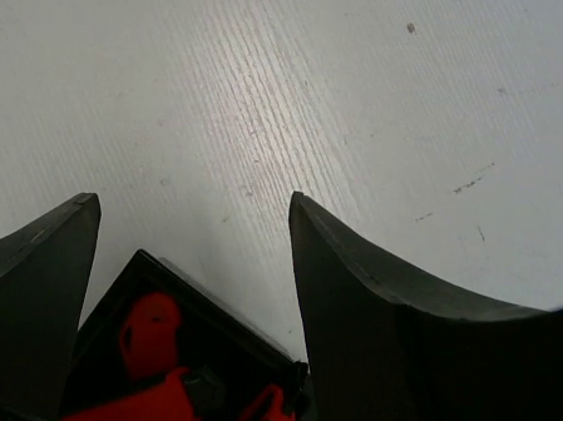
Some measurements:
Relative to the jaws, the side-to-side position of the knife bin at (x=144, y=268) is 1.1 in left.
In the pointing direction, the distance still to close between the jaws and the knife bin at (x=144, y=268) is 1.1 in.
